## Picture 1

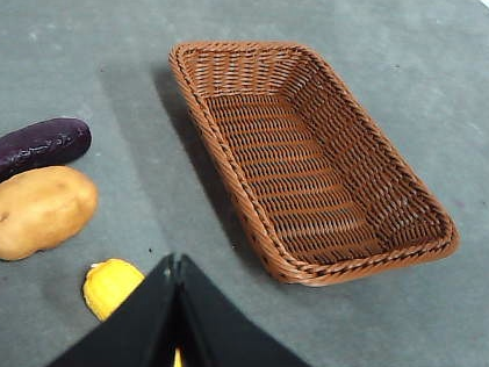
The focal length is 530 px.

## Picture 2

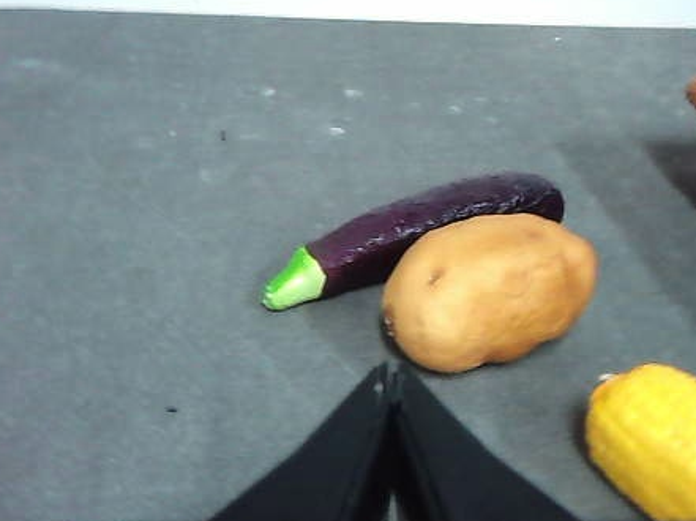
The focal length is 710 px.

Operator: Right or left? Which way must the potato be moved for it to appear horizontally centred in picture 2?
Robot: left
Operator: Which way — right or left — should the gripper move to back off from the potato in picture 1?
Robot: right
